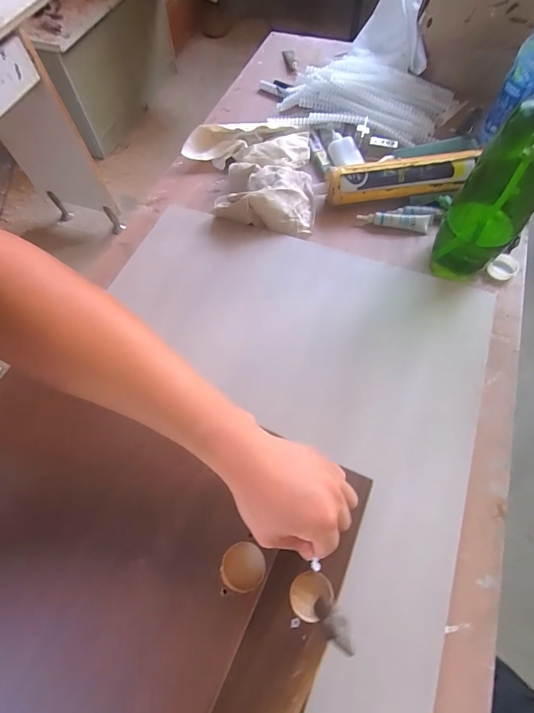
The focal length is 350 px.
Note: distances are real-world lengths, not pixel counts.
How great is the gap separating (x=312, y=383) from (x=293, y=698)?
0.885 feet

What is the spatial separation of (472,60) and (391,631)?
88.6 cm

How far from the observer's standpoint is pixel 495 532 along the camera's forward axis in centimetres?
35.7

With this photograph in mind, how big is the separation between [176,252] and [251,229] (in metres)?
0.117

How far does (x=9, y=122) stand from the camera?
1.204 metres

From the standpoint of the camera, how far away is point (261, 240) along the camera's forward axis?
52.0 cm

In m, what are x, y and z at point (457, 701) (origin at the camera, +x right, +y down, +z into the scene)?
(0.165, 0.298, 0.300)

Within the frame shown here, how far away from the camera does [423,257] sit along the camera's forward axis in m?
0.517

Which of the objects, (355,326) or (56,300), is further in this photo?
(355,326)

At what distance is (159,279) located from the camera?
48.2cm

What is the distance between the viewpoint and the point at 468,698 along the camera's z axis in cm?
30.0

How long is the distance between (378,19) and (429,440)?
2.561 ft

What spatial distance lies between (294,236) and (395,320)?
0.195m

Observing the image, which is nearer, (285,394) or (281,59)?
(285,394)

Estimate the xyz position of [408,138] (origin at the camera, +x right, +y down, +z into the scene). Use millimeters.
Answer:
(252, -387, 618)

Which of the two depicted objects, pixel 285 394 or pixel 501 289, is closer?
pixel 285 394

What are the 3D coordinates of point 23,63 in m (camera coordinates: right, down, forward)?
(-0.663, -0.798, 0.949)

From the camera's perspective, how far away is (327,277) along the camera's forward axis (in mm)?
475

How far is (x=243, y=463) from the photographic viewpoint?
269 millimetres

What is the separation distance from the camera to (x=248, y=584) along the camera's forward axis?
0.299 m

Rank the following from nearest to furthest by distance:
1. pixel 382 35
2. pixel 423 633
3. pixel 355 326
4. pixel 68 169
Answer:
pixel 423 633, pixel 355 326, pixel 382 35, pixel 68 169

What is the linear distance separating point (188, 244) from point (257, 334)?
185 mm

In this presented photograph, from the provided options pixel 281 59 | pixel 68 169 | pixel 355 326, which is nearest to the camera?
pixel 355 326
